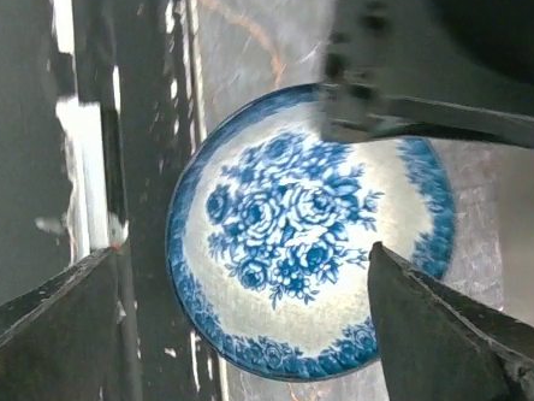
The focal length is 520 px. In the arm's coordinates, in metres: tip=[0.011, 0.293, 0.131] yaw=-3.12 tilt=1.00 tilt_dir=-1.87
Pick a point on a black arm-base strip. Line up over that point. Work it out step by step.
Black arm-base strip: at (6, 90)
Spot straight below the gripper: (165, 247)
Error right in the picture ≈ -0.060 m
Error up in the picture ≈ 0.069 m
Picture right, in the arm's axes = (cos(yaw), sin(yaw)) = (cos(-3.12), sin(-3.12)) = (-1.000, -0.022)
Picture up, in the arm's axes = (-sin(yaw), cos(yaw)) = (0.022, -1.000)
Move = error right × picture right + error up × picture up = -0.060 × (-1.000, -0.022) + 0.069 × (0.022, -1.000) = (0.062, -0.068) m
Goal = tip + move = (0.011, 0.293) + (0.062, -0.068) = (0.073, 0.225) m
Distance to move = √(0.062² + (-0.068)²) = 0.092 m
Already lined up (within 0.02 m)? 0.092 ≥ 0.02, so no
